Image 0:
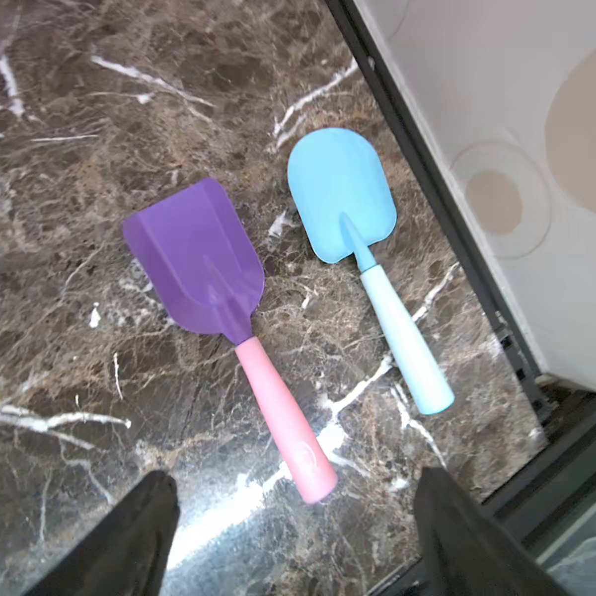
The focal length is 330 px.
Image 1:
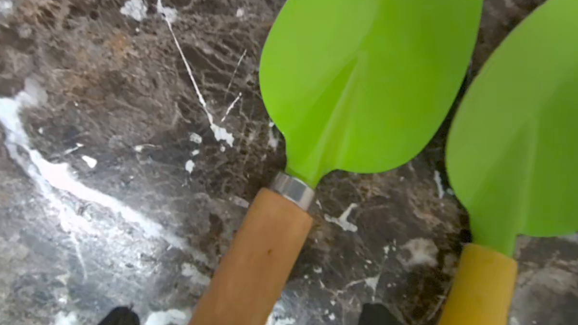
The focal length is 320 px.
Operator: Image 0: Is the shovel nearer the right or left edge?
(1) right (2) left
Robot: (2)
